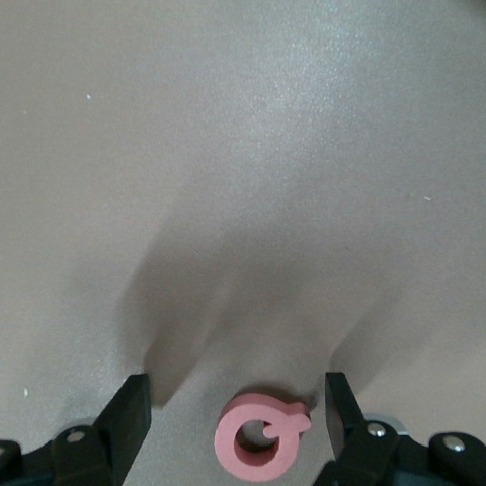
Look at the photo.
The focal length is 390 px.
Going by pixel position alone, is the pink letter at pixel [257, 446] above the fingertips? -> No
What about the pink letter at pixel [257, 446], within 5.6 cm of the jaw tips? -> Yes
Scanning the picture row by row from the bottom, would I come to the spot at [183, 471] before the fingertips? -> Yes
